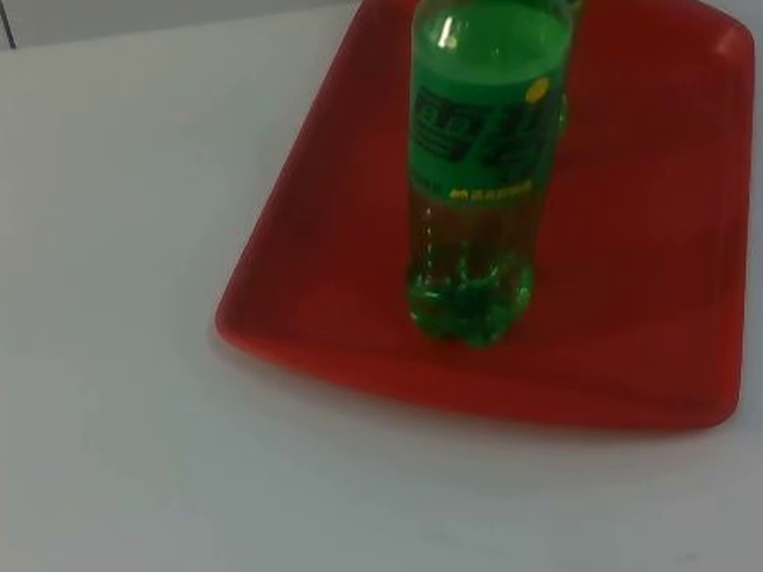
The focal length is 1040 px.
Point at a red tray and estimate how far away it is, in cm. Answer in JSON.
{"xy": [627, 340], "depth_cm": 52.1}
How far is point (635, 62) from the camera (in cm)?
67.4
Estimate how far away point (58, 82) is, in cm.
69.4
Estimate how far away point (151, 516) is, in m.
0.47
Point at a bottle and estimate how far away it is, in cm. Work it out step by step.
Location: (490, 33)
Endpoints: (409, 155), (551, 161)
Span in pixels = √((551 − 409)² + (161 − 155)²) = 142 px
Actual span ≈ 6.0 cm
Distance from the camera = focal length × actual span / span in pixels = 1040 × 6.0 / 142 = 43.9 cm
